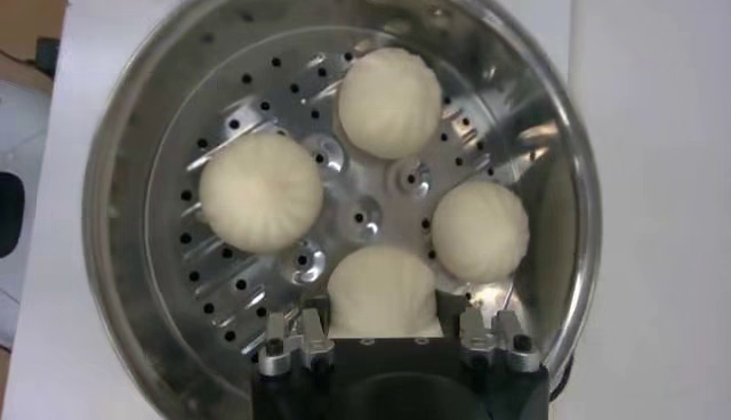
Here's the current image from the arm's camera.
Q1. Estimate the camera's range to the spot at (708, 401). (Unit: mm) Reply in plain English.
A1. From where the picture was taken, the spot at (708, 401) is about 550 millimetres away.

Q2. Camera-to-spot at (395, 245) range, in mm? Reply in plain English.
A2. From the viewpoint of this photo, the spot at (395, 245) is 276 millimetres away.

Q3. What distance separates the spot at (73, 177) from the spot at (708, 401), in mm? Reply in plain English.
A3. The straight-line distance between the spot at (73, 177) and the spot at (708, 401) is 866 millimetres.

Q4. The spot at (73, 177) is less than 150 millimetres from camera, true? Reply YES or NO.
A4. NO

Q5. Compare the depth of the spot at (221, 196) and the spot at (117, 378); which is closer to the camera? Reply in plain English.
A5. Of the spot at (221, 196) and the spot at (117, 378), the shallower in depth is the spot at (221, 196).

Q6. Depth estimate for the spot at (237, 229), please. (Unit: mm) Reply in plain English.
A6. The depth of the spot at (237, 229) is 216 millimetres.

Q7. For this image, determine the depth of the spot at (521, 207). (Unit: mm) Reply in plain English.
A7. The distance from the camera to the spot at (521, 207) is 268 millimetres.

